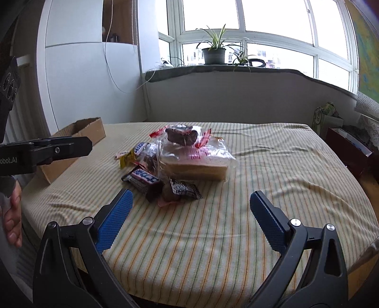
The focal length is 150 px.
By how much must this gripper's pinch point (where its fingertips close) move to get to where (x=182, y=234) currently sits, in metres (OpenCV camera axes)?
(-0.010, 0.058, 0.014)

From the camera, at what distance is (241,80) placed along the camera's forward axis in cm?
68.9

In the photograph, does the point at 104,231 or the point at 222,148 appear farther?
the point at 222,148

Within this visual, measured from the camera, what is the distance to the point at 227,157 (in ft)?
0.661

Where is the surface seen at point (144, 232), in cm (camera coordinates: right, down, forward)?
(-5.3, 9.6, 14.5)

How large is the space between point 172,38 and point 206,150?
1532 millimetres

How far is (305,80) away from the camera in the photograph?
0.571 meters

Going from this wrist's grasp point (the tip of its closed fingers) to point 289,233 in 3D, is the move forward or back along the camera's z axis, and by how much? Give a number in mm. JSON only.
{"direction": "back", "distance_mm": 75}

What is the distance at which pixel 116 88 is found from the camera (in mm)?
632

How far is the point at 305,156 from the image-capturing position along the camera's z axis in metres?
0.238

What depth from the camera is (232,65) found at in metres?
0.666

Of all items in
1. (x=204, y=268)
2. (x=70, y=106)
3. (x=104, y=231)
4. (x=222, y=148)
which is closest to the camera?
(x=104, y=231)

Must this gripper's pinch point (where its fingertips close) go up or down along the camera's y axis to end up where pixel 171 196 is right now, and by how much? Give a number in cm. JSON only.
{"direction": "down", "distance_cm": 2.3}

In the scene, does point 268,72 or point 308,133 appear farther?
point 268,72

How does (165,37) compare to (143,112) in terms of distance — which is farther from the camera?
(165,37)

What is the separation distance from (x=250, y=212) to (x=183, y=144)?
12.8 cm

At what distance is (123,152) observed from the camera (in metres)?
0.304

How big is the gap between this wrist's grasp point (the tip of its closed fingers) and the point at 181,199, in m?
0.067

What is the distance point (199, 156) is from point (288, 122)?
79.9 centimetres

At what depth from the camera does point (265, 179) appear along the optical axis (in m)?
0.205

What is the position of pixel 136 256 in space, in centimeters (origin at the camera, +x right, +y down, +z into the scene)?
(-5.7, 11.4, 11.6)

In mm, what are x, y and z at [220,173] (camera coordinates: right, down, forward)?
(43, 35, 209)

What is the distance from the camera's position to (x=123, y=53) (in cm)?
61.0

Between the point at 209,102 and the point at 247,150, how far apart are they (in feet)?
1.877

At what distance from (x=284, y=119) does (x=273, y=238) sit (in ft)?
2.837

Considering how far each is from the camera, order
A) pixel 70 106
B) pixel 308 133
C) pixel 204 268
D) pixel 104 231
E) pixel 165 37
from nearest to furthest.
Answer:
1. pixel 104 231
2. pixel 204 268
3. pixel 308 133
4. pixel 70 106
5. pixel 165 37

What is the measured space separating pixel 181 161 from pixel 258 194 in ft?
0.379
